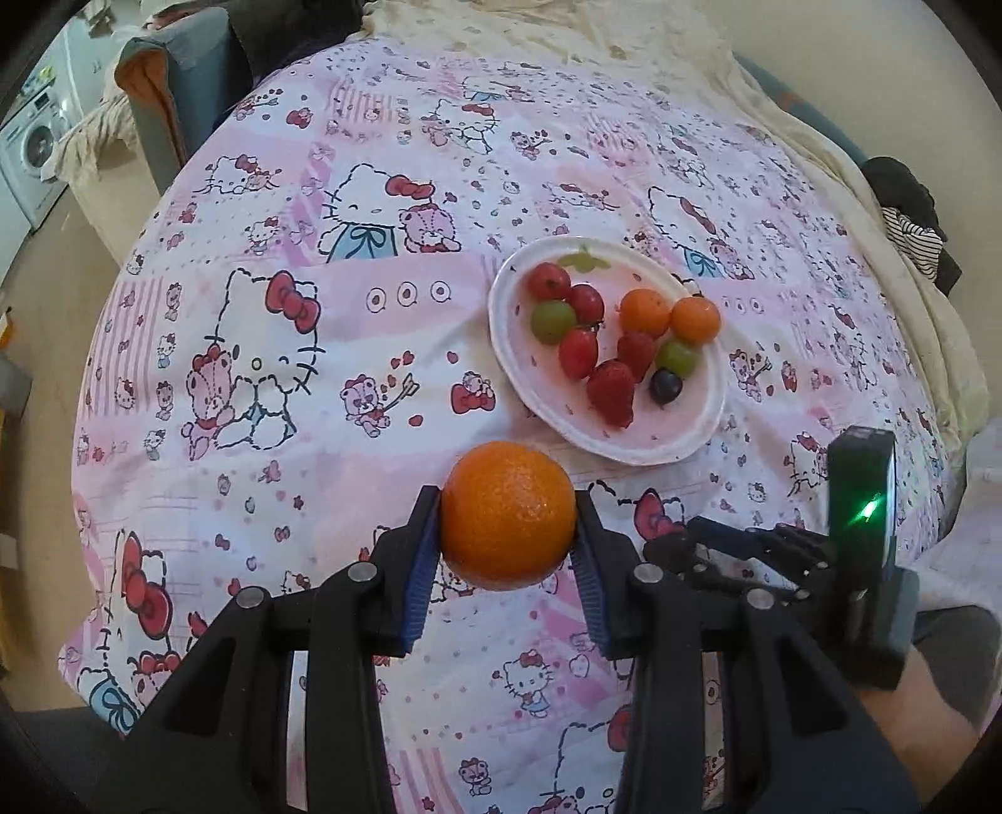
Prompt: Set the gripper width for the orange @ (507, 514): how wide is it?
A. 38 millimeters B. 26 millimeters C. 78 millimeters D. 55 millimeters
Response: A. 38 millimeters

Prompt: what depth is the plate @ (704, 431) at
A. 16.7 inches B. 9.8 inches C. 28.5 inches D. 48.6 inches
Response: B. 9.8 inches

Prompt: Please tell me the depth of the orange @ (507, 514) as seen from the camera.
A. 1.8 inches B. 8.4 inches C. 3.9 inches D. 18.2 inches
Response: C. 3.9 inches

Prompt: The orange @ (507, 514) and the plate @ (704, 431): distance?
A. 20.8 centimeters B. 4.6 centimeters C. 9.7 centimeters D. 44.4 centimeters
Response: A. 20.8 centimeters

